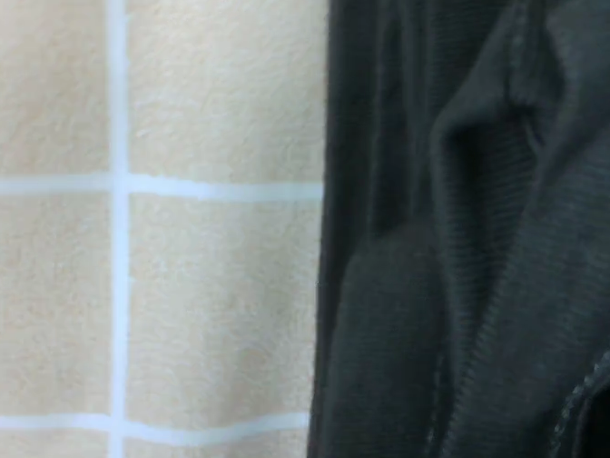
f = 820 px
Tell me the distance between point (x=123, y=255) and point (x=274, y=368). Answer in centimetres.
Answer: 3.0 cm
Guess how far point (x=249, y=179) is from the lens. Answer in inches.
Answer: 4.9 in
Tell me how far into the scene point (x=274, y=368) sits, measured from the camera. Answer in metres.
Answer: 0.133 m
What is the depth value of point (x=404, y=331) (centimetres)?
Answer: 10.7 cm
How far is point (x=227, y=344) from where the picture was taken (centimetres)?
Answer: 13.2 cm
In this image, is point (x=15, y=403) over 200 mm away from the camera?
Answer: no
